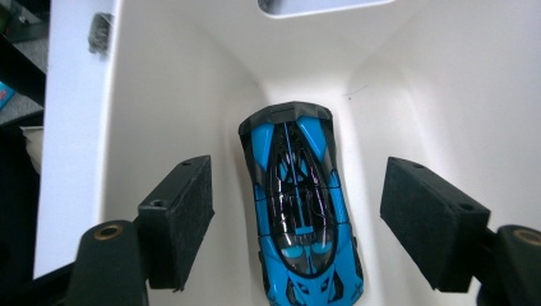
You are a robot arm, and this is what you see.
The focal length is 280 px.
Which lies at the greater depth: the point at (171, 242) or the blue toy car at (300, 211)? blue toy car at (300, 211)
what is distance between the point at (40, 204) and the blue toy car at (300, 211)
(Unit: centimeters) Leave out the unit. 23.1
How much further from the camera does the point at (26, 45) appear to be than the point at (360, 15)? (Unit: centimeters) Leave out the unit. 96.7
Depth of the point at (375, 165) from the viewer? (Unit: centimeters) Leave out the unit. 22.5
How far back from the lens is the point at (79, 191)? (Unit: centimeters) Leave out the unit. 24.3
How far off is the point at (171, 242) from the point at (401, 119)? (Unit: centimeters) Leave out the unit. 21.5
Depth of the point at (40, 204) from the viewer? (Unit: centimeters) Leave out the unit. 24.4
